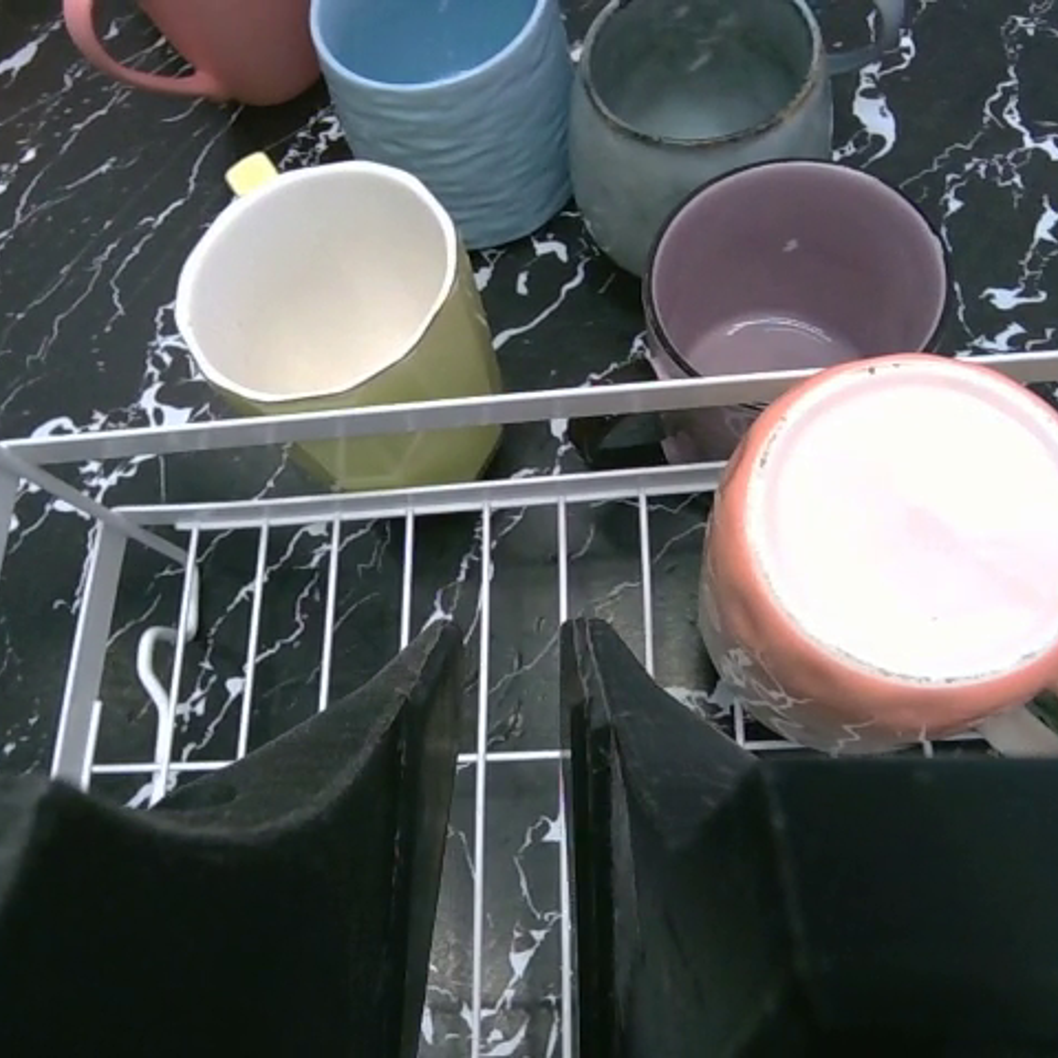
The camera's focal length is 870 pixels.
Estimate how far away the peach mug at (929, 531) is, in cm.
18.6
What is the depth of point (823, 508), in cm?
18.0
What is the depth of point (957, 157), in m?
0.360
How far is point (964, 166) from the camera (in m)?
0.358
